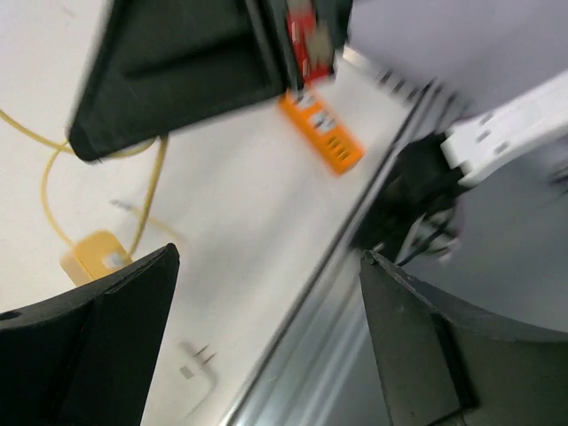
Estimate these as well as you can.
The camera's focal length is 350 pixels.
Please verify whether the lens is less than 1300mm from the surface at (470,89).
Yep.
Please verify whether the lens is less than 200mm from the surface at (188,167).
Nope.
Please verify whether the lens is less than 600mm from the surface at (333,316).
Yep.
